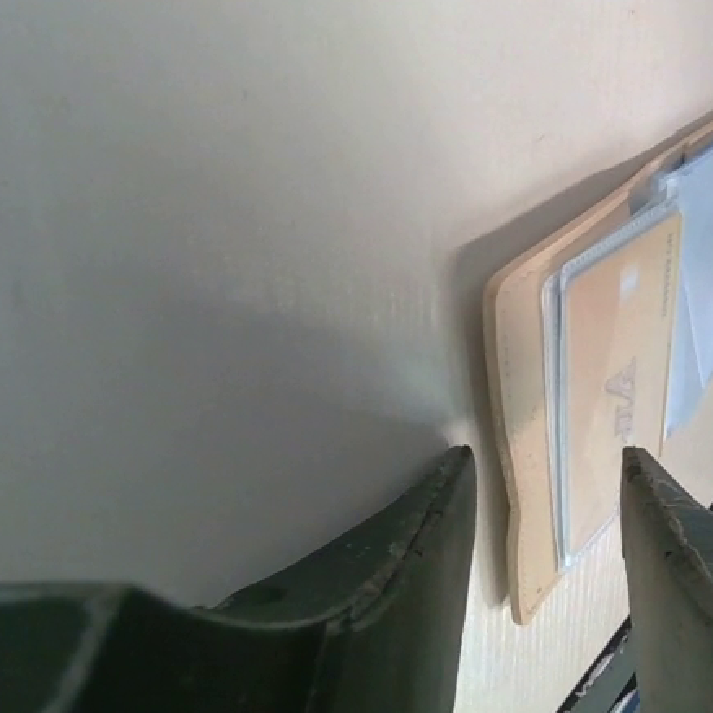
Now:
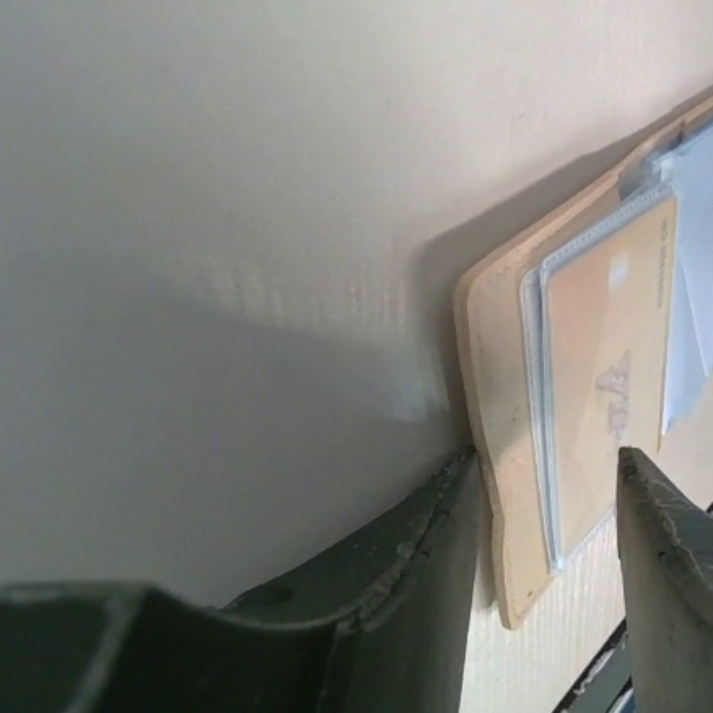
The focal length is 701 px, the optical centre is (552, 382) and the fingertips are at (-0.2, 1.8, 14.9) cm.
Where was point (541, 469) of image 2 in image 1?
[554, 467]
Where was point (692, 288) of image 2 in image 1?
[693, 301]
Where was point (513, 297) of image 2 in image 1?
[535, 300]
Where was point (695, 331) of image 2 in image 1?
[695, 342]
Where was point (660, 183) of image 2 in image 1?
[666, 199]
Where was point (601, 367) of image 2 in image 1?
[610, 371]
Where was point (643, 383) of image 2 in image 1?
[648, 389]
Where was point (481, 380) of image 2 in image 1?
[504, 378]
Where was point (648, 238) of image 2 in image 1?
[655, 251]
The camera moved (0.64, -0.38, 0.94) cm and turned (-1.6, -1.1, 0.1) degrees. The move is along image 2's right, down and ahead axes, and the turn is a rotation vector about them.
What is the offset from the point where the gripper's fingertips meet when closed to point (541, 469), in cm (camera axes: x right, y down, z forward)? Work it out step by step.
Match in image 1: (554, 467)
Lens distortion: small
Without the rotation = (554, 467) rotated by (1.6, 1.1, -0.1) degrees = (568, 447)
Disparity in x = 568 - 541 = 27 px
Pixels from centre = 568 - 552 = 16 px
Depth = (focal length * move right - pixels from centre * move ahead) / disparity = (701 * 0.64 - 16 * 0.94) / 27 = (448.64 - 15.04) / 27 = 433.6 / 27 = 16.1 cm
Right of the camera = (x - centre x) * depth / focal length = (541 - 552) * 16.1 / 701 = -0.3 cm
Down from the camera = (y - centre y) * depth / focal length = (469 - 382) * 16.1 / 701 = 2.0 cm
Offset = (right, down, depth) - fingertips = (-0.3, 2.0, 16.1) - (-0.2, 1.8, 14.9) = (-0.1, 0.2, 1.2) cm
Between the fingers? maybe
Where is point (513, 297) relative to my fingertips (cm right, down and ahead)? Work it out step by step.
Match in image 1: (535, 300)
Lens distortion: small
Without the rotation = (535, 300) rotated by (1.6, 1.1, -0.1) degrees = (548, 280)
Disparity in x = 548 - 513 = 35 px
Pixels from centre = 548 - 552 = -4 px
Depth = (focal length * move right - pixels from centre * move ahead) / disparity = (701 * 0.64 - (-4) * 0.94) / 35 = (448.64 - (-3.76)) / 35 = 452.4 / 35 = 12.9 cm
Right of the camera = (x - centre x) * depth / focal length = (513 - 552) * 12.9 / 701 = -0.7 cm
Down from the camera = (y - centre y) * depth / focal length = (297 - 382) * 12.9 / 701 = -1.6 cm
Offset = (right, down, depth) - fingertips = (-0.7, -1.6, 12.9) - (-0.2, 1.8, 14.9) = (-0.5, -3.4, -2.0) cm
Between the fingers? no
